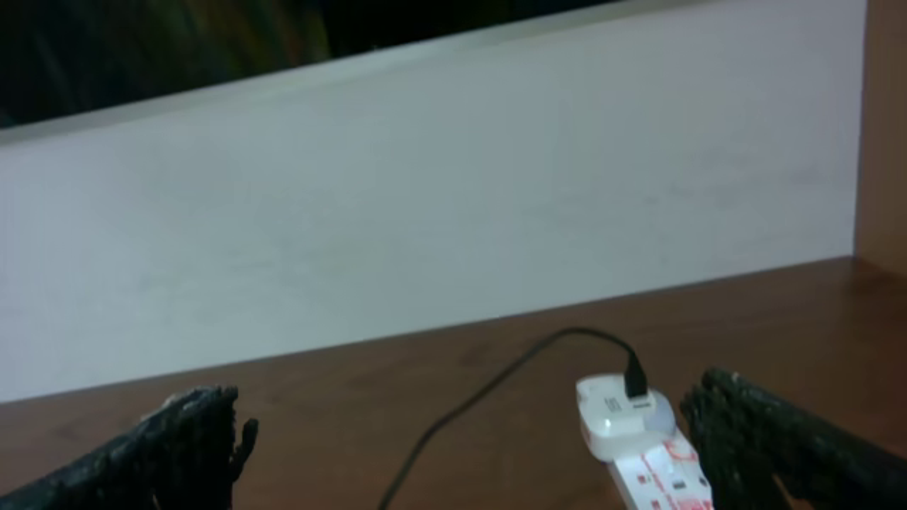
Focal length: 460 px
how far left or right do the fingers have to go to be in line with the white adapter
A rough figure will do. The TCP must translate sideways to align with the white adapter, by 13 centimetres right.
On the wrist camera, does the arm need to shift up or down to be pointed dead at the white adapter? In the camera picture, the vertical way to aim at the white adapter is down.
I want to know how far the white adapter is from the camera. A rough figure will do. The z-distance from the camera to the white adapter is 35 centimetres.
